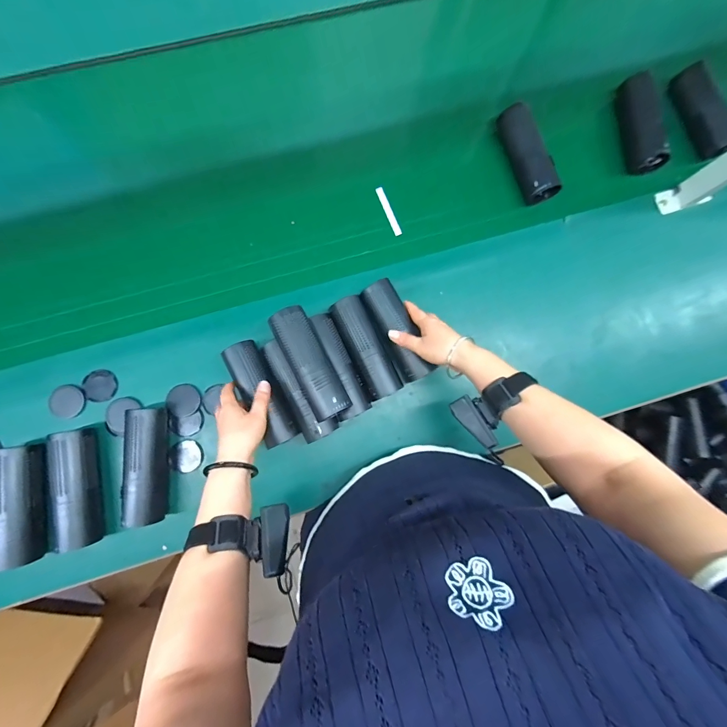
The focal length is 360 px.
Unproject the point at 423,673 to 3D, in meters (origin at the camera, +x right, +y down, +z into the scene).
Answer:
(0.028, 0.145, 0.167)

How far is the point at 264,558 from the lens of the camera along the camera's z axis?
37.2 cm

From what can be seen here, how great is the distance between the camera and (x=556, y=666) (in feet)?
0.53

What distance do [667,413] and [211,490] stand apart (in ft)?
3.99

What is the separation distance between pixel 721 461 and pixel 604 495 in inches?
39.80

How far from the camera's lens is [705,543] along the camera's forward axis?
261 mm

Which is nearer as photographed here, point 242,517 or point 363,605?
point 363,605

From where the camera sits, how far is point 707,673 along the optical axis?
5.93 inches

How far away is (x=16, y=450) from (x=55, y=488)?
0.08 meters

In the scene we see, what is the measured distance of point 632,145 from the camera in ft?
2.15

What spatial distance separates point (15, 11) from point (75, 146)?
0.36 meters

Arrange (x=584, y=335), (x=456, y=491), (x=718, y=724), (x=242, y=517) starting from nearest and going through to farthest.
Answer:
(x=718, y=724) → (x=456, y=491) → (x=242, y=517) → (x=584, y=335)

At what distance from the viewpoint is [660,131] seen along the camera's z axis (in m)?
0.61

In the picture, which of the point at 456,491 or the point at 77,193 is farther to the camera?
the point at 77,193

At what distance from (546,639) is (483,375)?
0.29m

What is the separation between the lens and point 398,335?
1.711ft

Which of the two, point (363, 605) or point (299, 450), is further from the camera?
point (299, 450)

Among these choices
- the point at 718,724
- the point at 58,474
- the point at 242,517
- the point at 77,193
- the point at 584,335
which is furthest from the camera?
the point at 77,193

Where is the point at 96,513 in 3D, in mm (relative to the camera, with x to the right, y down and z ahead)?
(-393, 221, 525)

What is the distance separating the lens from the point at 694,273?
641 millimetres

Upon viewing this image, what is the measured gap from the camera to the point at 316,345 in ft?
1.67

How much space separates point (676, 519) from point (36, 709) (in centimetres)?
83.3

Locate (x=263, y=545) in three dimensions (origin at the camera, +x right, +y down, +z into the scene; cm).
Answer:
(-10.7, 19.4, 38.0)
